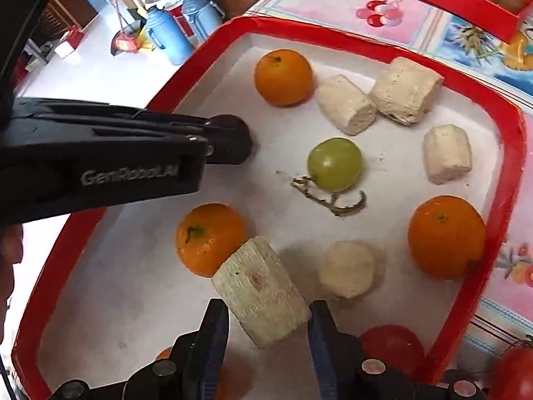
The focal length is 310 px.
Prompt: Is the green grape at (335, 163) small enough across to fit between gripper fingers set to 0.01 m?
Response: no

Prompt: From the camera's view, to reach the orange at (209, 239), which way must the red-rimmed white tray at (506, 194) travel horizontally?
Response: left

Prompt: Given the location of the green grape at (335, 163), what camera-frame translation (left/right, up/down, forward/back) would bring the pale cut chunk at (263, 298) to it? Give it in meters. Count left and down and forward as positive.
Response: [-0.033, -0.054, 0.033]

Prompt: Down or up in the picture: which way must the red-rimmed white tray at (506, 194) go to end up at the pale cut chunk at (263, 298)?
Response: down

